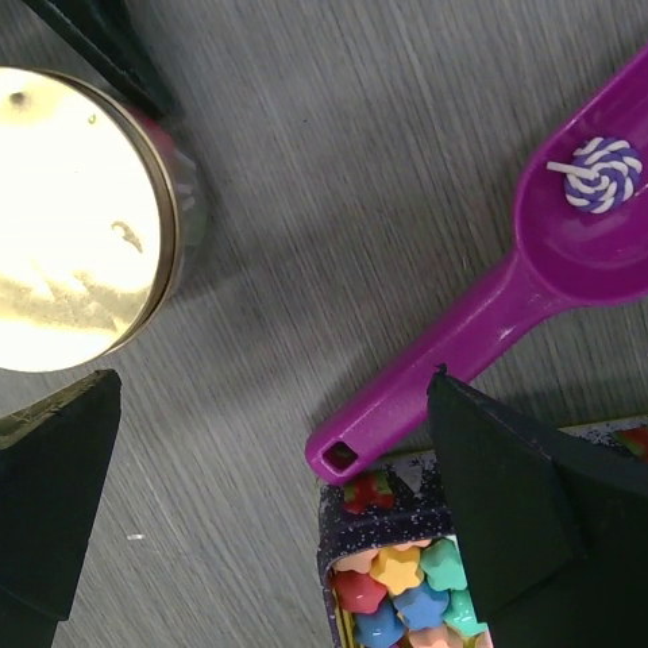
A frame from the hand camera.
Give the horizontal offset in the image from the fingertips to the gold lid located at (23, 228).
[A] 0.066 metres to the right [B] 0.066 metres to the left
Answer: [B]
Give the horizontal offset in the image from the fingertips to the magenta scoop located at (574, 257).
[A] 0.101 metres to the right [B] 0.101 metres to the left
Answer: [A]
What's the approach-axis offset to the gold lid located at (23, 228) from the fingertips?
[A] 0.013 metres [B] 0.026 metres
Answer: [B]
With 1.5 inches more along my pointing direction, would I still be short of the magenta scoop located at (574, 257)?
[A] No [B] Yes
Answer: [B]
